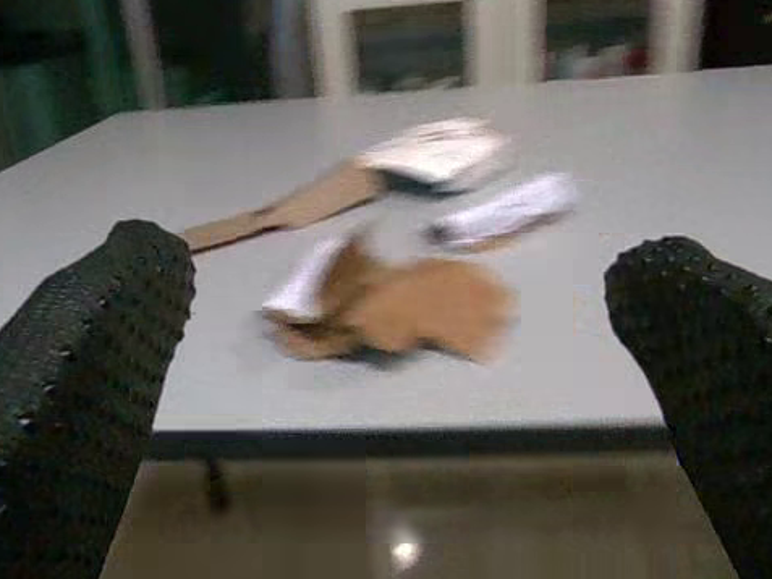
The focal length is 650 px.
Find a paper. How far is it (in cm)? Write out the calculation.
Position in the image: (544, 198)
Opposite edges: (497, 197), (512, 233)
Size in pixels = √((512 - 497)² + (233 - 197)²) = 39 px
Physical size ≈ 2.4 cm
Depth = focal length · physical size / size in pixels = 650 · 2.4 / 39 = 40.0 cm
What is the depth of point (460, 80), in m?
1.254
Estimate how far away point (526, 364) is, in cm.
27.9
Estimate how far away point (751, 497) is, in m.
0.072
